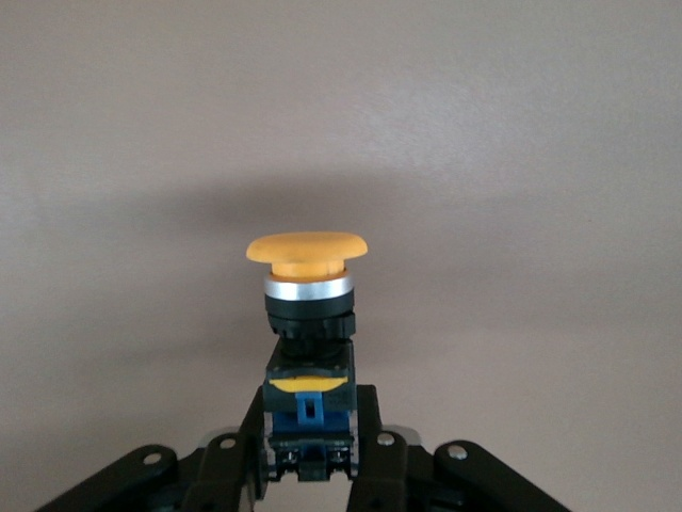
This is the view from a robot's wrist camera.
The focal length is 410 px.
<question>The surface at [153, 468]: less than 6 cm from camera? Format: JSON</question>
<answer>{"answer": false}</answer>
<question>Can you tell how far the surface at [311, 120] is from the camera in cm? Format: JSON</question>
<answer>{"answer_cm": 22.0}</answer>
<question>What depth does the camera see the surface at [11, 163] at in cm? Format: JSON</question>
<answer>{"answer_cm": 22.8}</answer>
